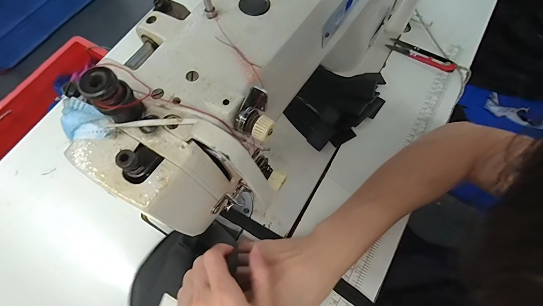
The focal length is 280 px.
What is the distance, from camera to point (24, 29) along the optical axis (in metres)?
1.516

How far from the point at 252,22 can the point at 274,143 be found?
23.0cm

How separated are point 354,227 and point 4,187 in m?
0.471

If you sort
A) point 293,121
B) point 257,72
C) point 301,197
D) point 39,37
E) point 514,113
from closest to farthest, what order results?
point 257,72 → point 301,197 → point 293,121 → point 514,113 → point 39,37

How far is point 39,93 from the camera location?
2.968ft

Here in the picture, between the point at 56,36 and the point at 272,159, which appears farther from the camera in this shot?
the point at 56,36

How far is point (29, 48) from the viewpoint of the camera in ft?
5.093

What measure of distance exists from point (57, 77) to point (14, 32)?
0.954 m

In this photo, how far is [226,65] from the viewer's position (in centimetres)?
16.8

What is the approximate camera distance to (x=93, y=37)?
1.739 metres

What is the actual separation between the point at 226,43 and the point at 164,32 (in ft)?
0.162

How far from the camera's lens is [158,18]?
0.635ft

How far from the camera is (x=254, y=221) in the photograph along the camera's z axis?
34.2 centimetres

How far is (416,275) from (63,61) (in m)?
1.139

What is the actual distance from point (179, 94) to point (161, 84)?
1.4 centimetres

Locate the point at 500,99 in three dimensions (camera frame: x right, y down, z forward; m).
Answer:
(0.559, -0.131, 0.675)

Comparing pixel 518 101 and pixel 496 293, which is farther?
pixel 518 101

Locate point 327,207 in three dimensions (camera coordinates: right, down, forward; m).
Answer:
(0.071, 0.071, 0.356)

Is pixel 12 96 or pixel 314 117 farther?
pixel 12 96

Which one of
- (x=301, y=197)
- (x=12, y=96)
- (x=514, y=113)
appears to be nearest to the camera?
(x=301, y=197)

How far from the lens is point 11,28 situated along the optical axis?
4.804 ft

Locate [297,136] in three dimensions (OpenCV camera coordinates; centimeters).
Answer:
(3.7, -2.3, 39.1)

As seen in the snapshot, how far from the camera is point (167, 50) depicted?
179mm
